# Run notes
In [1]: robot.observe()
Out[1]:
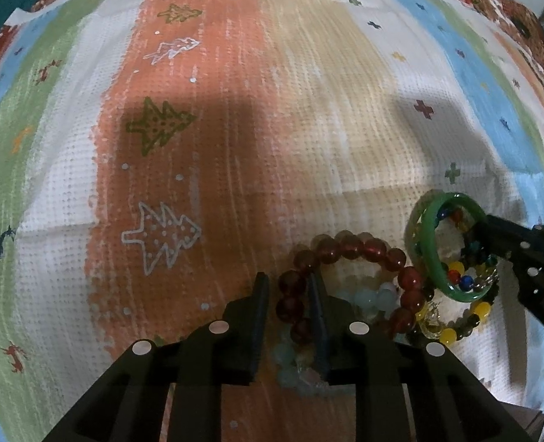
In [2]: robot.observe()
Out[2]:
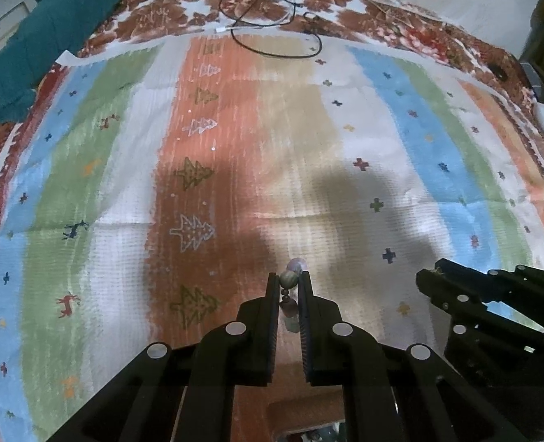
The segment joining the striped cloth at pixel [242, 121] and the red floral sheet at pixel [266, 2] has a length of 0.490 meters.
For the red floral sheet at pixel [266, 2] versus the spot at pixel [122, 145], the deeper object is the red floral sheet at pixel [266, 2].
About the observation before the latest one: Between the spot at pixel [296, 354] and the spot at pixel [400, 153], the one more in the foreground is the spot at pixel [296, 354].
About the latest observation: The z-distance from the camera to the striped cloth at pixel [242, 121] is 0.295 meters.
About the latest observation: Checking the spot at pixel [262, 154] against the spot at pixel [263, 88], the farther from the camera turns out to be the spot at pixel [263, 88].
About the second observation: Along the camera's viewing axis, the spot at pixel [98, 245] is 0.206 meters out.
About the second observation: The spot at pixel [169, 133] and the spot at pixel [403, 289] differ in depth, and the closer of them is the spot at pixel [403, 289].
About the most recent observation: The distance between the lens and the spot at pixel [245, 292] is 0.208 meters.
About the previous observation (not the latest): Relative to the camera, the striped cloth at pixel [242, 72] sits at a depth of 0.148 meters.
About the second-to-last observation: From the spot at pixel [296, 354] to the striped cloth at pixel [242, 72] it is 0.170 meters.
